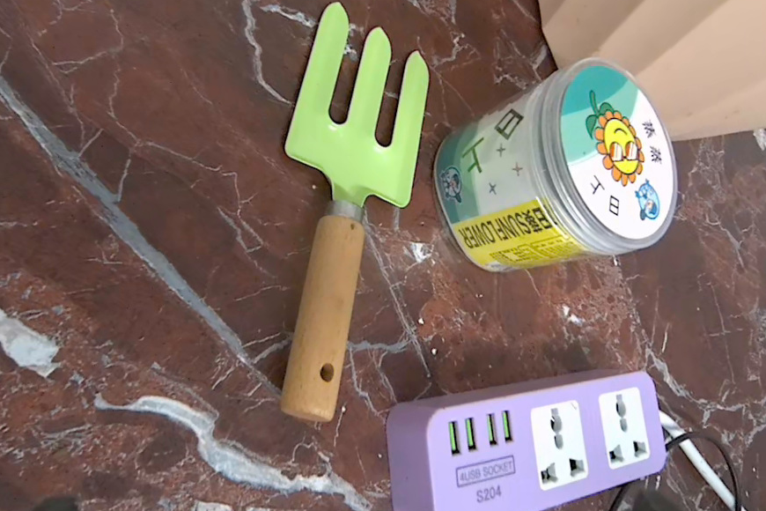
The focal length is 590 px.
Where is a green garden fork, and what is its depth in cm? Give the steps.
Pixel: (365, 171)
Edge pixels: (306, 418), (371, 30)
Span in the image = √((371 - 306)² + (418 - 30)²) = 393 px
Physical span ≈ 18.4 cm
Depth = focal length × physical span / span in the image = 590 × 18.4 / 393 = 27.6 cm
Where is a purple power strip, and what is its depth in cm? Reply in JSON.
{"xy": [501, 453], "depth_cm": 26.6}
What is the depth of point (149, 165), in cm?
24.6
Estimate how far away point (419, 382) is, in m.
0.288
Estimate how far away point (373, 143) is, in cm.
29.8
